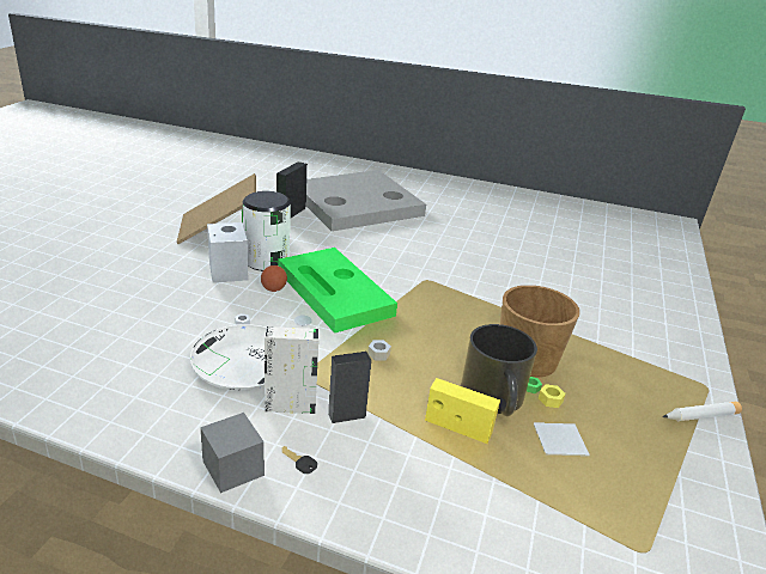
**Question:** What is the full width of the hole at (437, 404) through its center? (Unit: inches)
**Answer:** 0.5 inches

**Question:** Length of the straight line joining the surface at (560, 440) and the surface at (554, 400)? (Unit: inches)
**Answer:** 2.3 inches

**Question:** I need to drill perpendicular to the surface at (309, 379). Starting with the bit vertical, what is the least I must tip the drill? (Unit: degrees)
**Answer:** 90°

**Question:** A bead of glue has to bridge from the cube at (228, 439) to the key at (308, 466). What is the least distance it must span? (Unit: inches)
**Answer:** 1.2 inches

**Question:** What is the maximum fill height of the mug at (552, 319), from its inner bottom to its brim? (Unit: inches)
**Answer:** 3.3 inches

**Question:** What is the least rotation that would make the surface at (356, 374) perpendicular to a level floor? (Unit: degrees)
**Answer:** 0°

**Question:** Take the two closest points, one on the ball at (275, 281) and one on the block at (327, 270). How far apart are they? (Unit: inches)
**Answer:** 0.3 inches

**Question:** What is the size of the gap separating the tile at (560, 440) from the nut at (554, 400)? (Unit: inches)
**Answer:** 1.1 inches

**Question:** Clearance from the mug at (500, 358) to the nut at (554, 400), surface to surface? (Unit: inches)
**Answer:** 0.7 inches

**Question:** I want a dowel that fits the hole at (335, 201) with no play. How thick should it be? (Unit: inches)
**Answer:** 1.7 inches

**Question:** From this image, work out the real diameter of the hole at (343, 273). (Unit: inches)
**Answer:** 1.2 inches

